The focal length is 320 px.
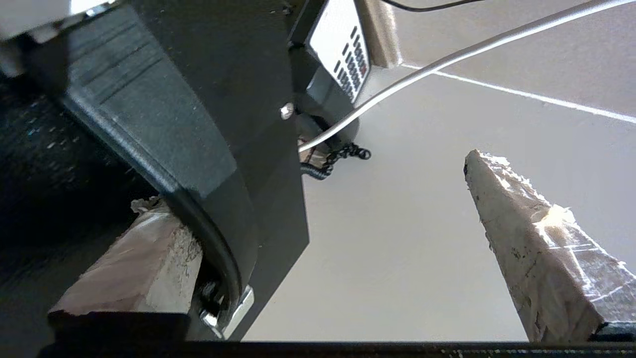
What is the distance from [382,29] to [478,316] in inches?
15.19

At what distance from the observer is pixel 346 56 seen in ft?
1.305

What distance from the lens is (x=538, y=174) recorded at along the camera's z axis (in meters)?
0.404

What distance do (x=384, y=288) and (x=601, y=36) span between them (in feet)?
1.186

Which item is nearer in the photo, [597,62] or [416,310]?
[597,62]

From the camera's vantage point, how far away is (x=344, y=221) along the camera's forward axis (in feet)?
1.593

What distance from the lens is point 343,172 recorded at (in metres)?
0.502

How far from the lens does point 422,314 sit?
1.393 ft

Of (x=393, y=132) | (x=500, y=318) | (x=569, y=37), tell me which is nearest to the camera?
(x=569, y=37)

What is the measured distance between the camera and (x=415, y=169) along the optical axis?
1.524 feet

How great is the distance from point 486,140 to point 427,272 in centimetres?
19.7

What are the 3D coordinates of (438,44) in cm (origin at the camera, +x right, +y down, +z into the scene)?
(15.0, -17.4, 39.9)

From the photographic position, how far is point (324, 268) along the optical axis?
482 millimetres

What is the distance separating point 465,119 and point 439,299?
25.0cm

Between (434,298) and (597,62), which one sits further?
(434,298)

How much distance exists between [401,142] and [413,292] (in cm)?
21.3

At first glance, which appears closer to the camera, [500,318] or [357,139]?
[500,318]

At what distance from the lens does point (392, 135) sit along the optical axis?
1.600 ft

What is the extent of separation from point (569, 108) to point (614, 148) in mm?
68

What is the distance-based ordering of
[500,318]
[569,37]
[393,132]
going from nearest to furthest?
[569,37] → [500,318] → [393,132]

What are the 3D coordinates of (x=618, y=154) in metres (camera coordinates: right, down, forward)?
(0.351, -0.034, 0.371)

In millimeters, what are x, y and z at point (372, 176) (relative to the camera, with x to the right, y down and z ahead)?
(81, -10, 485)

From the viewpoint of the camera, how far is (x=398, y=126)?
0.487 meters
